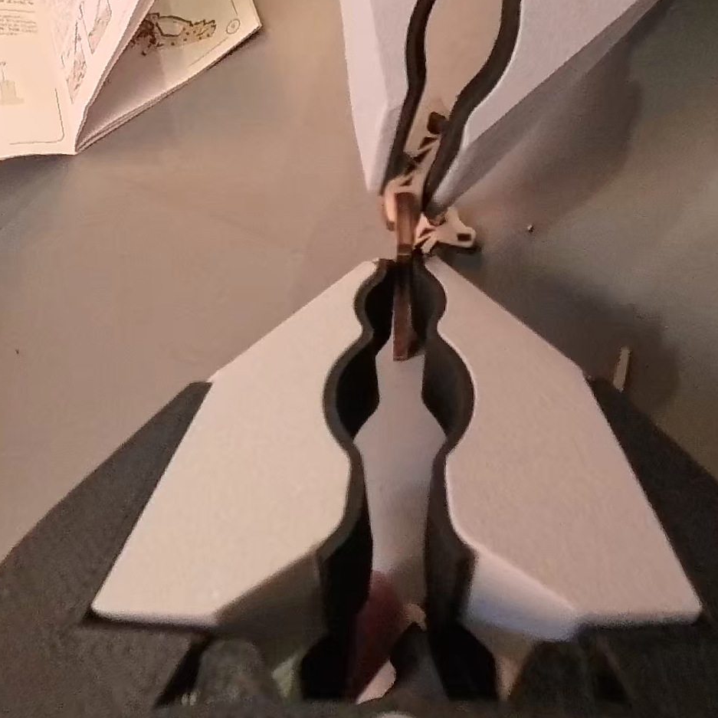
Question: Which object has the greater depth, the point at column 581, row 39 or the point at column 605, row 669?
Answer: the point at column 581, row 39

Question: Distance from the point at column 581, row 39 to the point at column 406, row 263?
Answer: 5.3 cm

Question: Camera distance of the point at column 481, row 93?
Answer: 11.3 cm

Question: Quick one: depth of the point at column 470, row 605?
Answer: 7.2 cm

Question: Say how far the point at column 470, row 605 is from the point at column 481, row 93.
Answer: 9.0 cm

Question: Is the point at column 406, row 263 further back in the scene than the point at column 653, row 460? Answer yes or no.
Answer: yes

